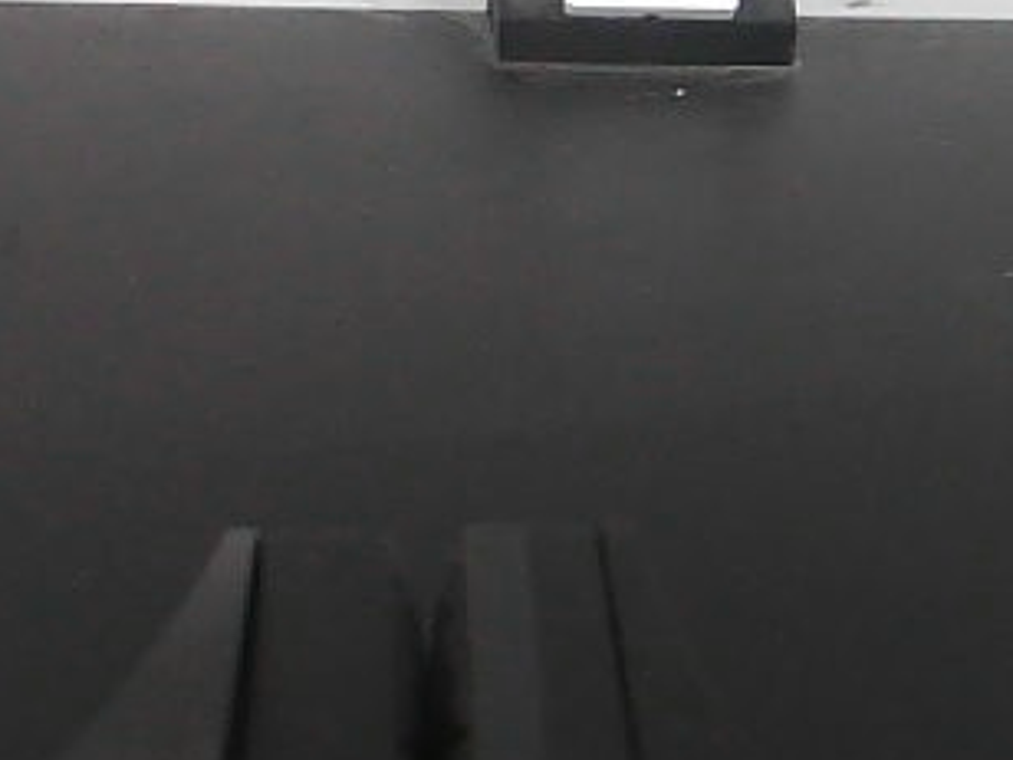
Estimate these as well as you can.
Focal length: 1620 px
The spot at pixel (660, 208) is zero millimetres above the table.
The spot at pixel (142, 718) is one hundred eighty-seven millimetres above the table.
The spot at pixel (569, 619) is one hundred eighty-seven millimetres above the table.
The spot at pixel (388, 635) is one hundred eighty-six millimetres above the table.
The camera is two hundred fifty-three millimetres above the table.
